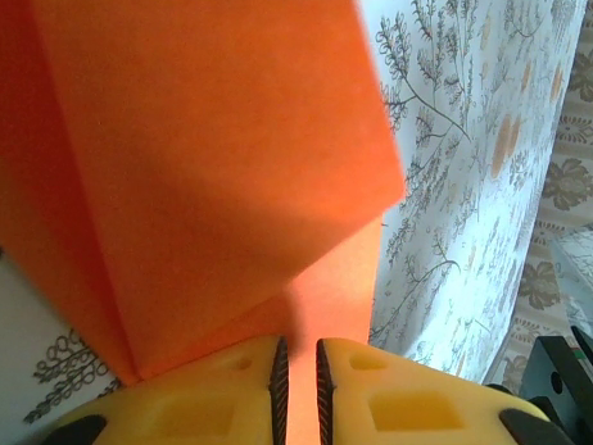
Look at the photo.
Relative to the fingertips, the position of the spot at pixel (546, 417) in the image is lower.
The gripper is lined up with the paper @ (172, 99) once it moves 1.7 centimetres left and 5.3 centimetres up.
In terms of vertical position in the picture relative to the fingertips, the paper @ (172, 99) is further up.
